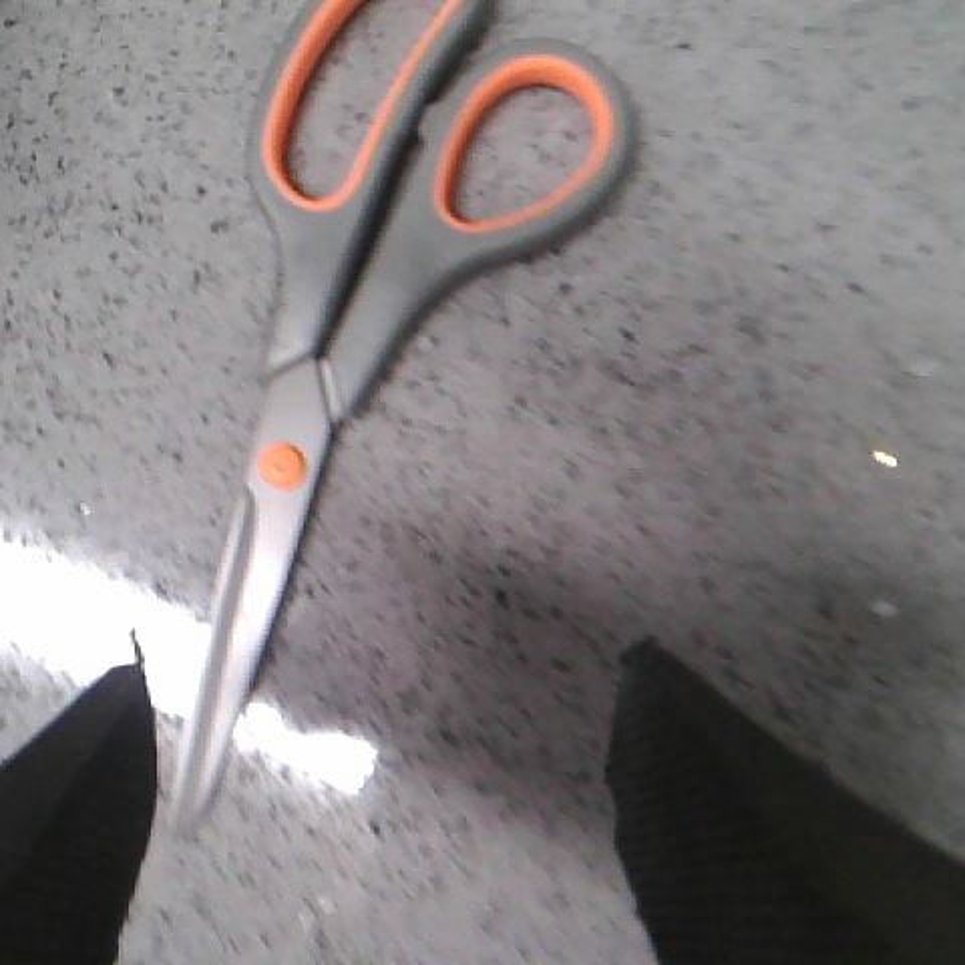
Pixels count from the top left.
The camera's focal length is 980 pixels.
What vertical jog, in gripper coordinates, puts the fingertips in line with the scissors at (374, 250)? up by 0.039 m
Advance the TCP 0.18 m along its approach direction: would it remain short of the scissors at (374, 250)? no
